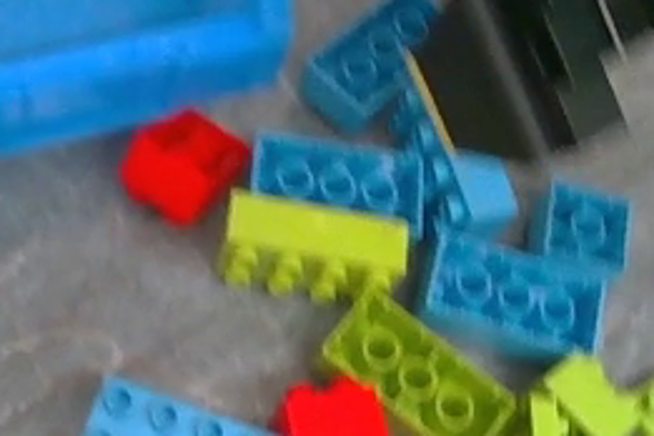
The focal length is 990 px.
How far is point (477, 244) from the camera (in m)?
0.359
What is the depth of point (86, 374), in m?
0.351
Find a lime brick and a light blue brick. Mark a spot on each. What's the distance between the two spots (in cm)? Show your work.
Lime brick: at (449, 409), depth ≈ 34.6 cm
Light blue brick: at (354, 73), depth ≈ 39.0 cm
Offset in the image plane ≈ 13.2 cm
Depth offset = 39.0 − 34.6 = 4.4 cm
Total distance = √(offset in the image plane² + depth offset²) = √(13.2² + 4.4²) = 13.9 cm
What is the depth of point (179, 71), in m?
0.343
